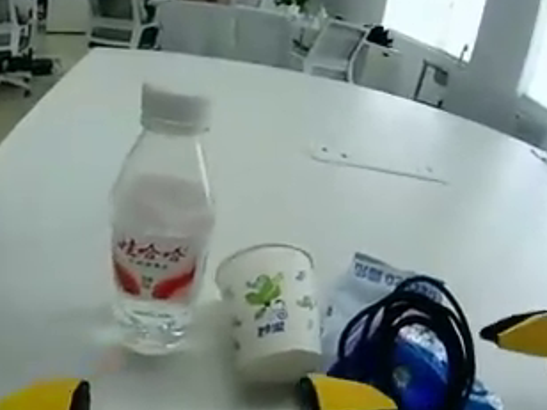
Work out how far the bottle near (158,222) is from the camera's viewpoint. Report lengths in centimetres.
16.6

which is nearer, the spot at pixel (364,80) or the spot at pixel (86,348)
spot at pixel (86,348)

Which sits further from the lens, the spot at pixel (345,377) or the spot at pixel (286,25)?
spot at pixel (286,25)

How far away from the viewer does the spot at pixel (334,63) sit in centimetres?
257.7

How far is the spot at pixel (38,380) from where the picture was taken in centimetres?
18.0

